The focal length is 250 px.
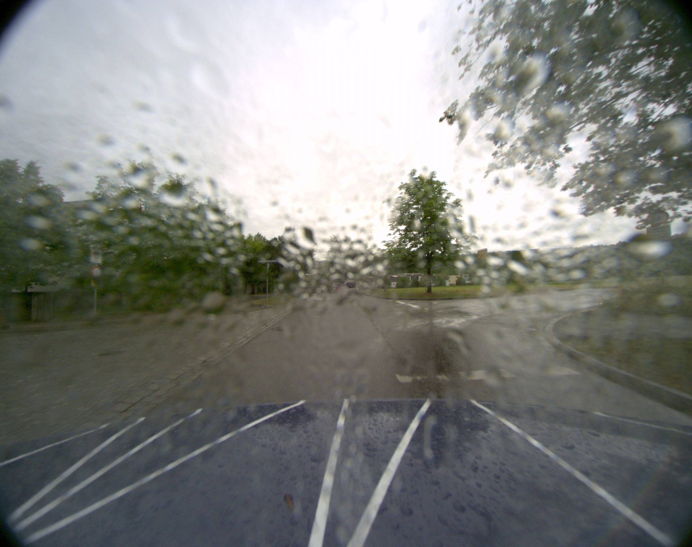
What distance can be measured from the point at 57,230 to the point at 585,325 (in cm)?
2628

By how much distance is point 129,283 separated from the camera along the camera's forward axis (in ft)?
46.2

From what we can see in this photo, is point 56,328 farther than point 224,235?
No

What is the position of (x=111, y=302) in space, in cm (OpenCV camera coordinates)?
(-1363, 167, 1434)

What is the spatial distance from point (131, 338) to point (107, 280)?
9433 millimetres

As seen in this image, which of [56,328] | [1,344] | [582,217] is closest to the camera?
[582,217]

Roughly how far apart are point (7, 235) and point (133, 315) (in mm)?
6869

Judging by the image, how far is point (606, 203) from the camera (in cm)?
413

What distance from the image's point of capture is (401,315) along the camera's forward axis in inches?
402

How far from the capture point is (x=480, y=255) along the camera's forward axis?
1551 centimetres

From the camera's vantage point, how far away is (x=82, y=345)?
22.9 feet

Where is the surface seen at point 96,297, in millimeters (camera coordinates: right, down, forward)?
(-14020, 1371, 13866)

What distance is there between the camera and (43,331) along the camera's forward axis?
10.3 metres

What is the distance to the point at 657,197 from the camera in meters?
4.42

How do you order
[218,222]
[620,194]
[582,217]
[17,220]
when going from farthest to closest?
[218,222] > [17,220] > [620,194] > [582,217]

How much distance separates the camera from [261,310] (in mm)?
14238

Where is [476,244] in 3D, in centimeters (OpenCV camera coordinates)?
(932, -206, 1755)

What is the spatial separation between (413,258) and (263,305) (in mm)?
11010

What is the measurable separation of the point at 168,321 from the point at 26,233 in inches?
451

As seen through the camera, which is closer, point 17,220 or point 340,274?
point 17,220

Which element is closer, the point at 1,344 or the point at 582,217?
the point at 582,217

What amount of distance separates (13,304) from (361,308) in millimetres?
20118

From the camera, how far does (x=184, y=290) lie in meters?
18.6
